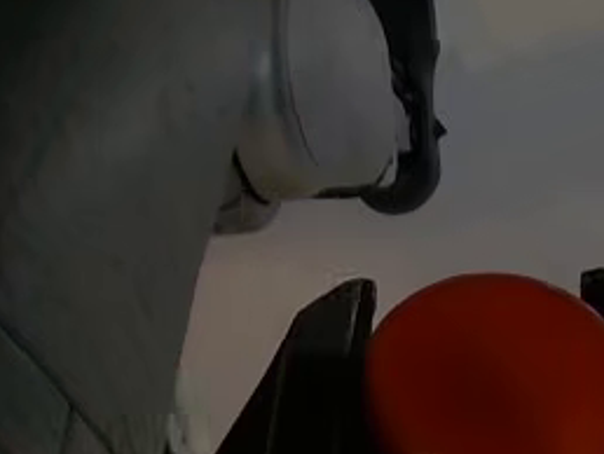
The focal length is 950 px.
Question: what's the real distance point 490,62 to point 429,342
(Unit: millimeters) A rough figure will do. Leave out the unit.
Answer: 523

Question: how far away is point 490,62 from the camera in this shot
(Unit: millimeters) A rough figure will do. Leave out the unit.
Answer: 584

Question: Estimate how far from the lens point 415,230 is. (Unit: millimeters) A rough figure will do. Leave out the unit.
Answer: 616

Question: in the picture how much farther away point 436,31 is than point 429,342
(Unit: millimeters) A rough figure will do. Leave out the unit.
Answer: 500

